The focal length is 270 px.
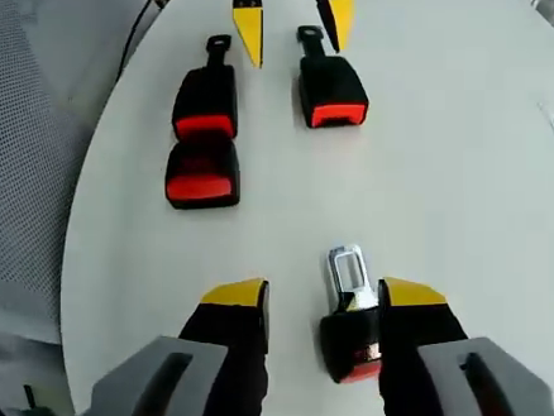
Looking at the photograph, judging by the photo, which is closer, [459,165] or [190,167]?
[190,167]

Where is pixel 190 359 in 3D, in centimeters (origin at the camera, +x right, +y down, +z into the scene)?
(-2.6, 4.5, 6.7)

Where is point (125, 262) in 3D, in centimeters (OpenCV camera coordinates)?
(-11.2, 4.3, 17.4)

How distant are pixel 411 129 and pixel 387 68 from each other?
0.274 feet

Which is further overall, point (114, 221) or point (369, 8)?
point (369, 8)

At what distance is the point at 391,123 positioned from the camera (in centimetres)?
21.8

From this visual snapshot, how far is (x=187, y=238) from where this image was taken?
0.596 feet

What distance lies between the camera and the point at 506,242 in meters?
0.175

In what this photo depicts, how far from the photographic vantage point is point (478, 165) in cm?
20.4

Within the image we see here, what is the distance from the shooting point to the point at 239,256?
17.8 centimetres

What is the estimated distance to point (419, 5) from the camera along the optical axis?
30.0cm

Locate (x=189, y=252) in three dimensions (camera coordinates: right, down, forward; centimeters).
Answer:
(-6.1, 3.2, 17.8)

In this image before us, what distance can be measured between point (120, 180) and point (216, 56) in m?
0.156

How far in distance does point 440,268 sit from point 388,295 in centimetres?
11.3

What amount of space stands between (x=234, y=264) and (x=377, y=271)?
0.317 ft

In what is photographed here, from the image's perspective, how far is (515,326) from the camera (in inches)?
5.78

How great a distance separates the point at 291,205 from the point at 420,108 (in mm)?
166

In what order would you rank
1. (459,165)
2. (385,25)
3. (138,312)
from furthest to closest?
(385,25) → (459,165) → (138,312)

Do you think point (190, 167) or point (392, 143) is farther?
point (392, 143)

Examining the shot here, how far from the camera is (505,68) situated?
10.24 inches

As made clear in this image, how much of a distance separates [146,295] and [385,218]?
18.1 centimetres

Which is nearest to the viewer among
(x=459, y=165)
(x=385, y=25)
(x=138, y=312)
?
(x=138, y=312)

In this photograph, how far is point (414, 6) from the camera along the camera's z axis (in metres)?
0.296
